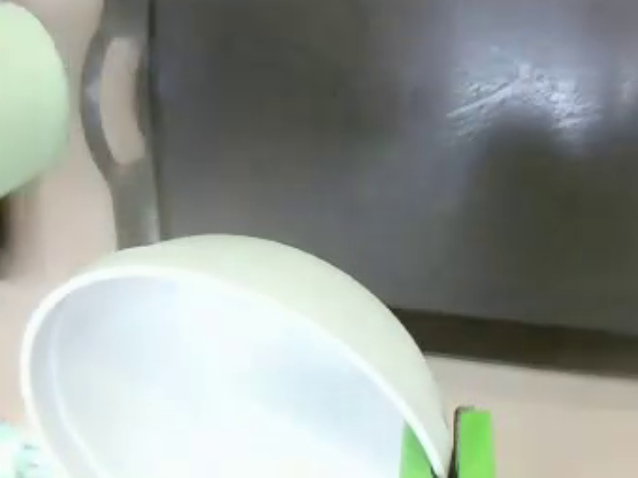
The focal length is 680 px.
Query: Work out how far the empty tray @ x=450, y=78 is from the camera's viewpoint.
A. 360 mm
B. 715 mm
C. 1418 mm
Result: A
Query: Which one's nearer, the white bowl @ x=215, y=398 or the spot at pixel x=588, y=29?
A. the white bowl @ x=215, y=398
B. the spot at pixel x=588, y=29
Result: A
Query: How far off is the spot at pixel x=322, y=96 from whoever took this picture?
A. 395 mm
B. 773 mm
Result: A
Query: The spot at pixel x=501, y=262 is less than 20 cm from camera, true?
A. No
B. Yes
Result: A
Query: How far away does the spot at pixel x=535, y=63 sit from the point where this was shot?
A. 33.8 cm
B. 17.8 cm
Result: A
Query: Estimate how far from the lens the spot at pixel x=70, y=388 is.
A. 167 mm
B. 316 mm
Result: A
